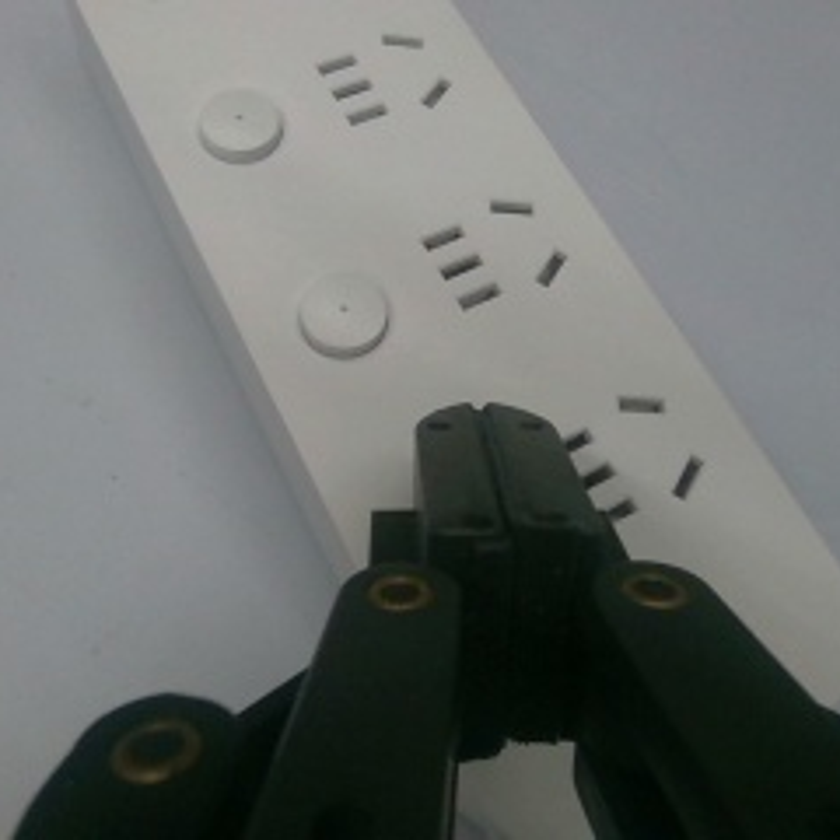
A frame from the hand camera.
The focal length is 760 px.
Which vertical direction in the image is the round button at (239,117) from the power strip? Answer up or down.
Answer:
Up.
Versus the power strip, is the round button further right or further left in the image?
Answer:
Left.
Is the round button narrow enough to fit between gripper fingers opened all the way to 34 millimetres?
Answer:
Yep.
